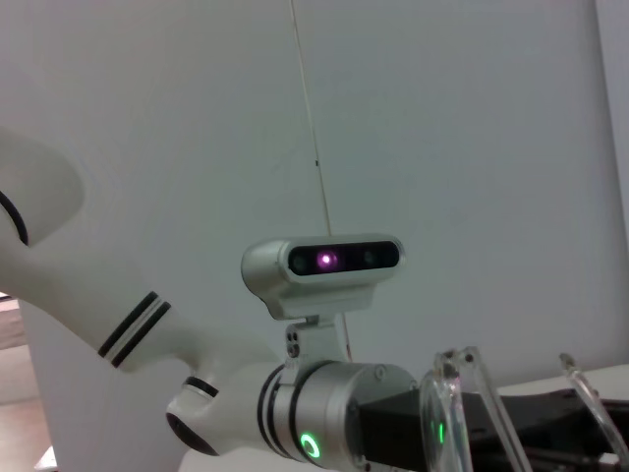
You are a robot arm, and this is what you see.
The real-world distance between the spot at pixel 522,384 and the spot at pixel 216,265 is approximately 40.9 centimetres.
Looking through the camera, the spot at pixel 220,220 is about 69.6 centimetres away.
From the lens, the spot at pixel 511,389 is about 74.4 centimetres away.
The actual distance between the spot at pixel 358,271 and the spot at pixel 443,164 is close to 41.8 centimetres.
